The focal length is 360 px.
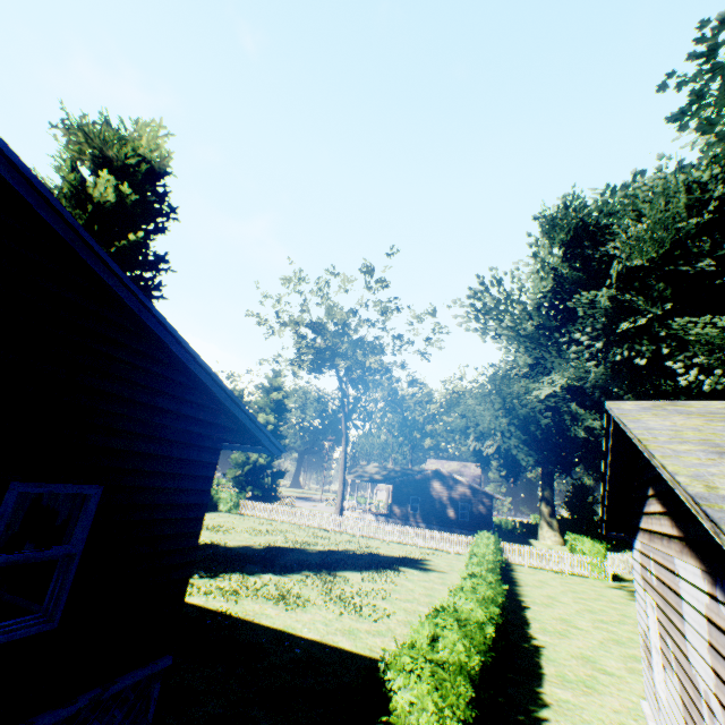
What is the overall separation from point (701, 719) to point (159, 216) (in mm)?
23374

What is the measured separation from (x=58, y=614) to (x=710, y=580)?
715cm

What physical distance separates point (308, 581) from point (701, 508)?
52.8 feet

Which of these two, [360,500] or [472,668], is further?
[360,500]

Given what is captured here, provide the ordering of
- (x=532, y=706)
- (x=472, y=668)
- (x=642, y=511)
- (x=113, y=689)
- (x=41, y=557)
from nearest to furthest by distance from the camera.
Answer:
(x=41, y=557), (x=113, y=689), (x=472, y=668), (x=642, y=511), (x=532, y=706)

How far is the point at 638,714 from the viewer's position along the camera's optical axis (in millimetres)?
8000

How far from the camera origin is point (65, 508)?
7.36 m

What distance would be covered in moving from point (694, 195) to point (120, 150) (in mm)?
24044

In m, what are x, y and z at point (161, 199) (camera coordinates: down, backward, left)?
(-8.26, -18.42, 10.22)

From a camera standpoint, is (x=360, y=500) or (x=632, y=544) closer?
(x=632, y=544)

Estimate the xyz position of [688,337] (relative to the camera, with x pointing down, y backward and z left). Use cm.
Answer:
(-76, -1085, -975)

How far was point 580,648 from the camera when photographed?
1145cm

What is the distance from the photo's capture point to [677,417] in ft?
14.2

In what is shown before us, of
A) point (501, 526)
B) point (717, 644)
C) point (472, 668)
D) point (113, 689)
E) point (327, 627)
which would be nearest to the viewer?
point (717, 644)

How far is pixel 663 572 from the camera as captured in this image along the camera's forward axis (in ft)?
18.7

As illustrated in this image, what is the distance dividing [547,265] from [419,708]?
16.4 meters

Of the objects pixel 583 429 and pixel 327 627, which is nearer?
pixel 327 627

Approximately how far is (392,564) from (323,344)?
19449 millimetres

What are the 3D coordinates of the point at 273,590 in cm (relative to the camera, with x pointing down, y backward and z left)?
(831, -1320, 324)

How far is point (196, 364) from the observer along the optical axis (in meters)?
5.59

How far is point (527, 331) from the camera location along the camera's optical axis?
1714 centimetres

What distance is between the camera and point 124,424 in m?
5.05

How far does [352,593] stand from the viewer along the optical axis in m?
14.2
